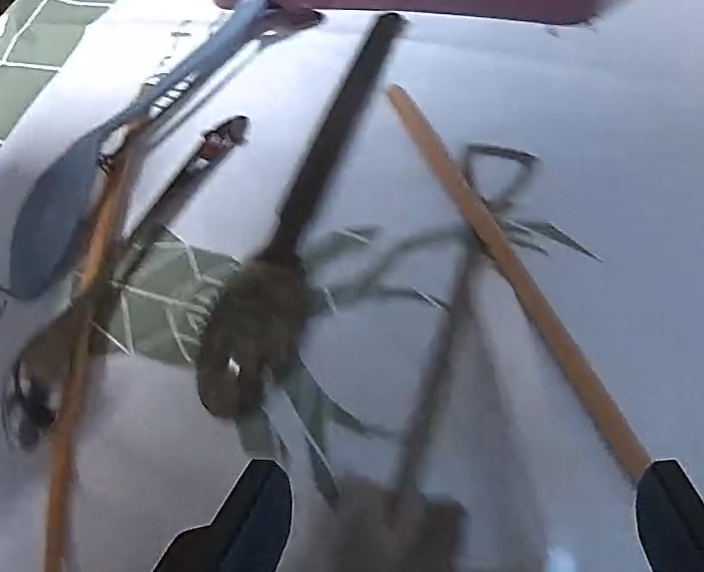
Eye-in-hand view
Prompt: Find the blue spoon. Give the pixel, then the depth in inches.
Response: (x=67, y=209), 7.9 inches

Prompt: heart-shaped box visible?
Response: no

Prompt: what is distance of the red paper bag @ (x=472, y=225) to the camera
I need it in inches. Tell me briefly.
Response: I can't find the red paper bag in this picture.

